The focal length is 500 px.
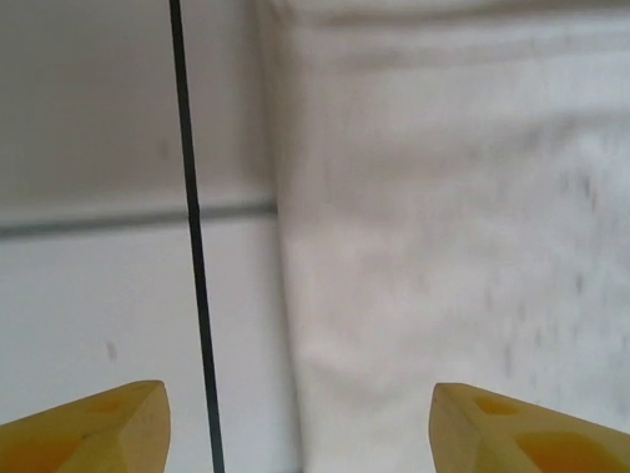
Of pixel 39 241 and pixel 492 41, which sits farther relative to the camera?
pixel 492 41

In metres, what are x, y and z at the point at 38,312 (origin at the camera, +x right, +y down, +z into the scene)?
(-0.094, 0.026, 0.162)

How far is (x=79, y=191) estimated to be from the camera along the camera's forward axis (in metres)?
0.17

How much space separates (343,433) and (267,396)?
32 millimetres

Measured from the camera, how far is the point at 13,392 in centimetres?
16.0

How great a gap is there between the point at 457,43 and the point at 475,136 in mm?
38

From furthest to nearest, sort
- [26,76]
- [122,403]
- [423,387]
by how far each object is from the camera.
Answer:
[423,387] → [26,76] → [122,403]

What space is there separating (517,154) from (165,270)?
0.14m

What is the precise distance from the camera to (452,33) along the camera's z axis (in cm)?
19.4

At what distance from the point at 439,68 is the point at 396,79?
1.9 cm

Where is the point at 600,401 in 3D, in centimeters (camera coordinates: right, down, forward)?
(11.7, 6.8, 20.8)

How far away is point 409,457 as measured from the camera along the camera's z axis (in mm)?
191

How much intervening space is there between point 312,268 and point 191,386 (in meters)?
0.06

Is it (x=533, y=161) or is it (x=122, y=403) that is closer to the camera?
(x=122, y=403)

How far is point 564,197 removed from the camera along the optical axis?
8.07 inches

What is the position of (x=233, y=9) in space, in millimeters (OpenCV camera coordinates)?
(-30, -83, 176)

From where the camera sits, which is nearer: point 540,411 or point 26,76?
point 540,411

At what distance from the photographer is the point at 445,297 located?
0.636ft

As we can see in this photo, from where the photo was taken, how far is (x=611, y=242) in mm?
210

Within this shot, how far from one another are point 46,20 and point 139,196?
0.222 feet

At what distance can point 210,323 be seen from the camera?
6.87 inches

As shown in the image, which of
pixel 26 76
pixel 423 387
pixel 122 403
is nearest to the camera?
pixel 122 403

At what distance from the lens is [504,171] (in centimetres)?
19.9
